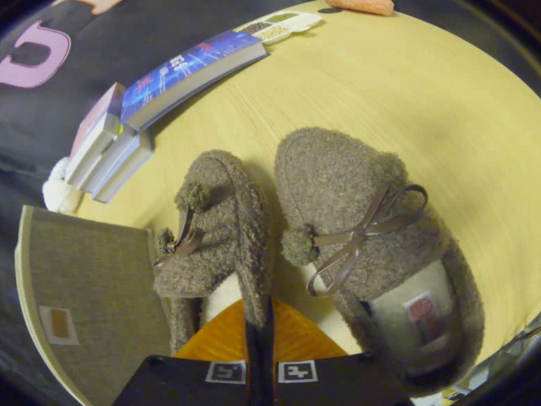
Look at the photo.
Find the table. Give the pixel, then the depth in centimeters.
(436, 109), 16.9 centimetres
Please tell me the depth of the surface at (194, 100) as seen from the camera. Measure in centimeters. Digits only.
32.0
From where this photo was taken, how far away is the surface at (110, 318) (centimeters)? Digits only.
14.9
